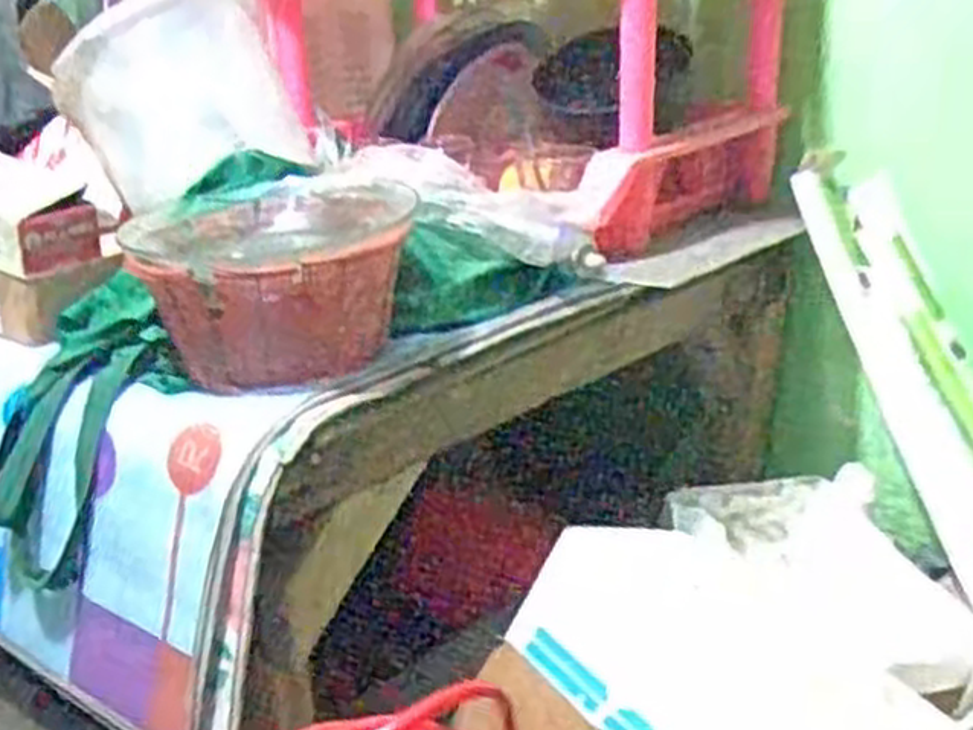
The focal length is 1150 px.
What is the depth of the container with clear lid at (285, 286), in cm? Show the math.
Endpoints: (119, 245), (418, 198)
True size ~ 21.6 cm
Apparent size = sqrt((418 - 119)**2 + (245 - 198)**2) = 303 px
Depth = focal length * true size / apparent size = 1150 * 21.6 / 303 = 82.0 cm
